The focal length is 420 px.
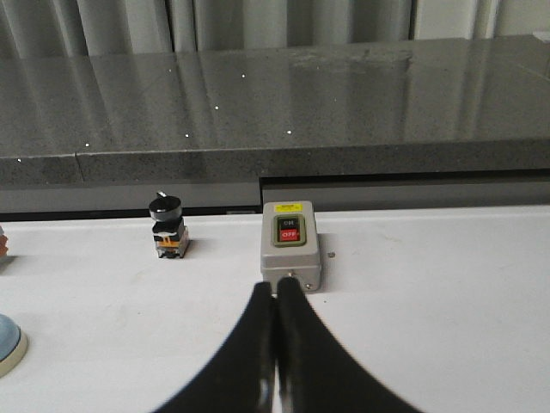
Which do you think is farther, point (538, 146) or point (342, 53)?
point (342, 53)

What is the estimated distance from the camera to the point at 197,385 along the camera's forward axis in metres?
0.067

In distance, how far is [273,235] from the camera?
42.7 cm

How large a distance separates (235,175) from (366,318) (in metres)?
0.235

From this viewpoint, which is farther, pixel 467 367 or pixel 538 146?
pixel 538 146

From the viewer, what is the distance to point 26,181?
1.786ft

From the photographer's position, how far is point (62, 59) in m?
1.046

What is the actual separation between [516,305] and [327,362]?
0.397m

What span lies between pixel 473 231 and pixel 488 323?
150mm

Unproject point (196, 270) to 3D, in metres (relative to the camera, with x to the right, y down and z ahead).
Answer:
(-0.083, 0.081, 0.466)

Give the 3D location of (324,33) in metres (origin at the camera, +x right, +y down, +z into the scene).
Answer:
(0.135, -0.421, 1.097)

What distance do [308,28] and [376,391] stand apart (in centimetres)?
113.5

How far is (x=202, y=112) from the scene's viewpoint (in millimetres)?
646

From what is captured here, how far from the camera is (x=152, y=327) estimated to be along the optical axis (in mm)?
398

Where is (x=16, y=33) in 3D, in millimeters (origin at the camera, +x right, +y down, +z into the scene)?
(-645, -412, 1077)

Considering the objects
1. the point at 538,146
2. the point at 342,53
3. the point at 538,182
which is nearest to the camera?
the point at 538,146

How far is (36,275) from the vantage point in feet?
1.553

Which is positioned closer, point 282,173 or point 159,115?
point 282,173

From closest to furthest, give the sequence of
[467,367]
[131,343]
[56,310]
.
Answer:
1. [467,367]
2. [131,343]
3. [56,310]

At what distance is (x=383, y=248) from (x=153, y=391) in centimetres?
28.1

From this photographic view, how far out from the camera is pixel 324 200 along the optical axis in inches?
22.02

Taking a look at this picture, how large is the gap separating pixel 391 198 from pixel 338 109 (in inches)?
6.25

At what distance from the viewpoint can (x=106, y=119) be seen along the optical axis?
0.641 m
